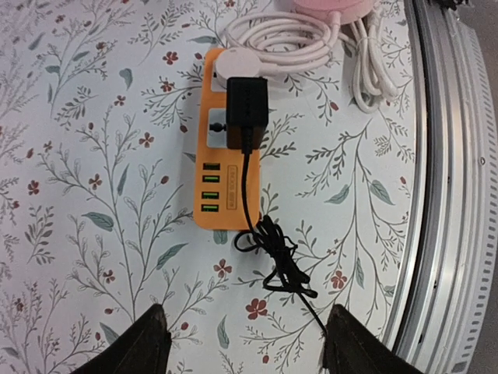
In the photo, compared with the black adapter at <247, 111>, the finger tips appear lower.
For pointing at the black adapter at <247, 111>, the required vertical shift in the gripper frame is up.
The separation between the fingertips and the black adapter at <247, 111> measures 11.5 cm.
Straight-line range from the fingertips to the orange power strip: 10.8 cm.
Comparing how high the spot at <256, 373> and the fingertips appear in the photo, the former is lower.
